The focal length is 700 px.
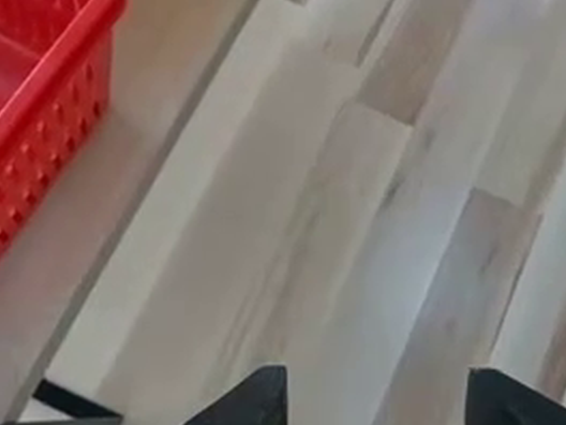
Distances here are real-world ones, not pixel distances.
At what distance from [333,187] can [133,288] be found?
0.12 metres

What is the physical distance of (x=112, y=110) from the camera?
0.24 meters

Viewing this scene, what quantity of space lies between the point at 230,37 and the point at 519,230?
212 millimetres

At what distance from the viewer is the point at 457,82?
422 millimetres

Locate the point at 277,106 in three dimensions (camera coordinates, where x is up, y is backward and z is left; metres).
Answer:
(0.061, -0.415, 0.002)

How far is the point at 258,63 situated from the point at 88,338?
0.611ft

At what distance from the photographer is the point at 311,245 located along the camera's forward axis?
385mm

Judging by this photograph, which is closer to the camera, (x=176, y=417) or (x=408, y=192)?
(x=176, y=417)

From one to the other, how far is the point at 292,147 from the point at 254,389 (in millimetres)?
319

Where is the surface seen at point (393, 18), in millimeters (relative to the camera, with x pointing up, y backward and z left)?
(119, -437, -69)

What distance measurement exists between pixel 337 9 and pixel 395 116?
79 millimetres

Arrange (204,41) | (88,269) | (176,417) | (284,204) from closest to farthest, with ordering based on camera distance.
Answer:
(88,269) < (204,41) < (176,417) < (284,204)

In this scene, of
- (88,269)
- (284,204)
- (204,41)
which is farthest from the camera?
(284,204)

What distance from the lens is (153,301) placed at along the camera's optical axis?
1.224 ft

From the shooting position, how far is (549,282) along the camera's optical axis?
379mm

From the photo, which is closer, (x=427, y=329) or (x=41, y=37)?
(x=41, y=37)

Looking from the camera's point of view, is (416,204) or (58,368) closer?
(58,368)

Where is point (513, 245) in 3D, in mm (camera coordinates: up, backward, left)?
(-19, -386, -131)

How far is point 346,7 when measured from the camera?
0.44 metres

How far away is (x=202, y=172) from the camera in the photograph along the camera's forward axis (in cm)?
39.9

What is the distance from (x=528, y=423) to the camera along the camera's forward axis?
0.08 m

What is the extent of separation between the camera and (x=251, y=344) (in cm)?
36.6

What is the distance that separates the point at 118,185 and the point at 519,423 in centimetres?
18.0
